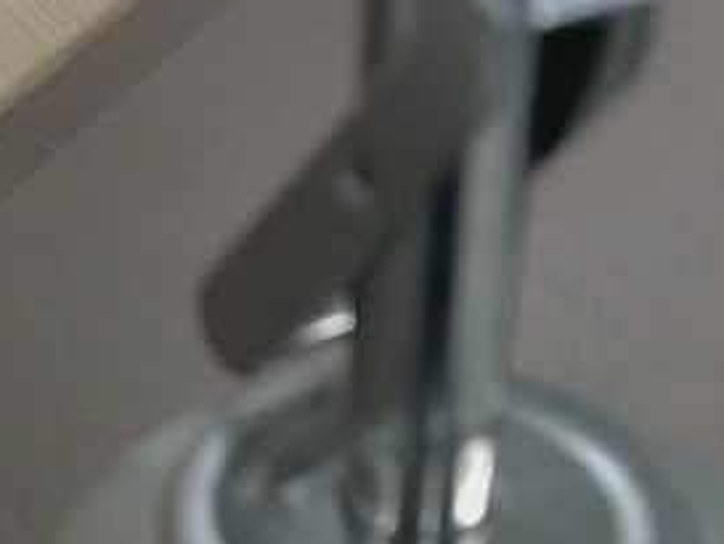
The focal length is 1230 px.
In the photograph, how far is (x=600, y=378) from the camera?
1.362ft

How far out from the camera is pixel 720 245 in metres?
0.463

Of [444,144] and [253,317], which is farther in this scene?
[253,317]

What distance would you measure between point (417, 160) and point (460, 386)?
2.2 cm

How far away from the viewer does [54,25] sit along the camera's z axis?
360 mm

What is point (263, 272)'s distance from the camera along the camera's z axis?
124 millimetres

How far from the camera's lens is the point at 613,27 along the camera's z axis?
0.318 ft

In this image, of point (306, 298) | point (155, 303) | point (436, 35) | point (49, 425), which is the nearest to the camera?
point (436, 35)

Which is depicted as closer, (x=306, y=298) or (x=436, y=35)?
(x=436, y=35)

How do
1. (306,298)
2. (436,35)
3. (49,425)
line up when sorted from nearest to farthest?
(436,35) → (306,298) → (49,425)

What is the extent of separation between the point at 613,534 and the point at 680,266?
0.346 meters

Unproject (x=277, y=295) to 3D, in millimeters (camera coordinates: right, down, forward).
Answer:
(-9, 2, 124)

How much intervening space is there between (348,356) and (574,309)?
0.311m

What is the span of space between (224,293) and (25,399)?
0.214 m

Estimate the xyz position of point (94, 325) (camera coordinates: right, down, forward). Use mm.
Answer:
(-76, 15, 345)

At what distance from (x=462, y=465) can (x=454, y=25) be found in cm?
4.2

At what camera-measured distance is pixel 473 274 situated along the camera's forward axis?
0.106m

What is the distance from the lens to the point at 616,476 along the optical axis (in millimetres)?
123

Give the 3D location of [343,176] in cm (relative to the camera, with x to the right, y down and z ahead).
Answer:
(-0.2, -0.8, 10.9)

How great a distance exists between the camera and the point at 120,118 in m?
0.376

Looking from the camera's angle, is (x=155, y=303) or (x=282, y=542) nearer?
(x=282, y=542)

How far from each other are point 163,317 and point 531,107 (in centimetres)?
26.6

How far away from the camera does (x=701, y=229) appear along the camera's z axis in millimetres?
462
